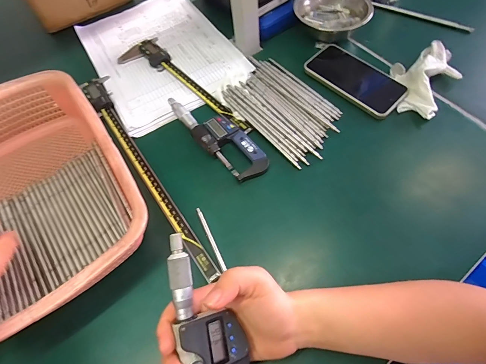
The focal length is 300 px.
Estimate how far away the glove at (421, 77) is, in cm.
47.5
